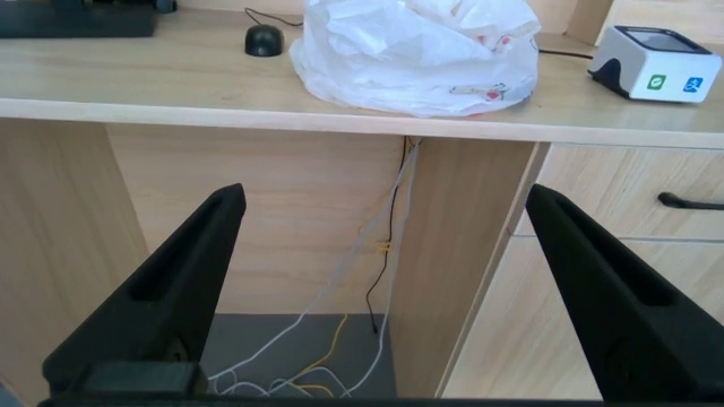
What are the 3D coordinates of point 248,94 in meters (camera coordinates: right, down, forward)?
(-0.121, -0.127, 0.395)

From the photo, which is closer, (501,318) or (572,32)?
(501,318)

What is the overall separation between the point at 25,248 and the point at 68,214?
0.369ft

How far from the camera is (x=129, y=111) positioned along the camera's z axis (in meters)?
0.353

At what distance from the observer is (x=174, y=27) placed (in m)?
0.615

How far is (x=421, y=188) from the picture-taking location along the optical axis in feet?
2.893

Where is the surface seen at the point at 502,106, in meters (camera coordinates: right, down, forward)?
(0.149, -0.110, 0.382)

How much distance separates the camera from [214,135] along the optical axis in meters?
0.895

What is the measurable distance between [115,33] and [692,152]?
77.7 cm

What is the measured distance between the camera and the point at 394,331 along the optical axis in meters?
1.176

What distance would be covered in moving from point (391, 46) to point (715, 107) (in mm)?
460

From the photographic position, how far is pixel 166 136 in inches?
35.05

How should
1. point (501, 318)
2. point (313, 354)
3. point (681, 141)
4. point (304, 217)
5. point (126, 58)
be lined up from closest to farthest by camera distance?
point (681, 141) < point (126, 58) < point (501, 318) < point (304, 217) < point (313, 354)

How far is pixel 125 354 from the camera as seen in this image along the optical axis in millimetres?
67

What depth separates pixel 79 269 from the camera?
2.674ft

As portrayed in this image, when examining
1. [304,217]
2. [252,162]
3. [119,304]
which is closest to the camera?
[119,304]

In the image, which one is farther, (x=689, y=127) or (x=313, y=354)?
(x=313, y=354)

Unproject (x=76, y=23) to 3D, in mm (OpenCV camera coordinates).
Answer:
(-428, -287, 547)

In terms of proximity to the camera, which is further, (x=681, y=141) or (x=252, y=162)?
(x=252, y=162)

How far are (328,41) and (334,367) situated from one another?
1.072 metres

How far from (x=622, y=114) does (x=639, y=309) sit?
444 millimetres

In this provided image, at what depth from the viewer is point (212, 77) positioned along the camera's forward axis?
1.415 ft

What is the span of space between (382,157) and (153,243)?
74.2 cm
